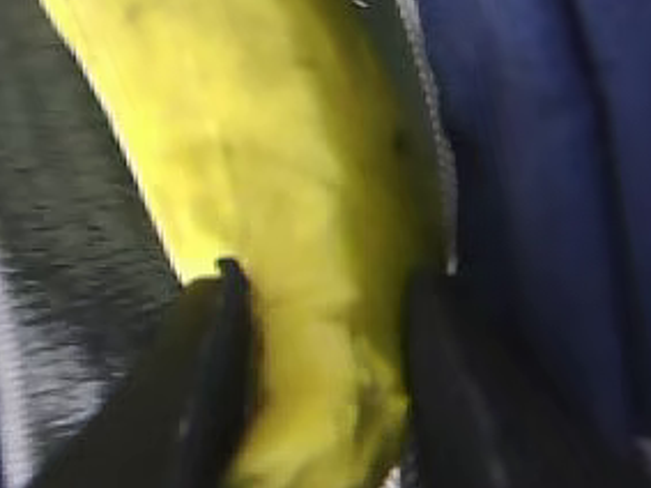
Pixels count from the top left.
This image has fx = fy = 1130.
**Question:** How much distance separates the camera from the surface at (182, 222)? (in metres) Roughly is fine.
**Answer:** Approx. 0.11 metres.

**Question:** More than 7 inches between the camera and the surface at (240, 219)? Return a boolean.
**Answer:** False

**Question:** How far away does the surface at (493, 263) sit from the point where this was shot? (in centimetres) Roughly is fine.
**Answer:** Approx. 10 centimetres.

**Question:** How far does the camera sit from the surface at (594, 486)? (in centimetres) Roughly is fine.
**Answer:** Approx. 8 centimetres.

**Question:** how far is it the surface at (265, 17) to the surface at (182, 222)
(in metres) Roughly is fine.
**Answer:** Approx. 0.02 metres.

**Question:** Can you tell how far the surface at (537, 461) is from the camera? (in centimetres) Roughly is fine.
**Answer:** Approx. 8 centimetres.

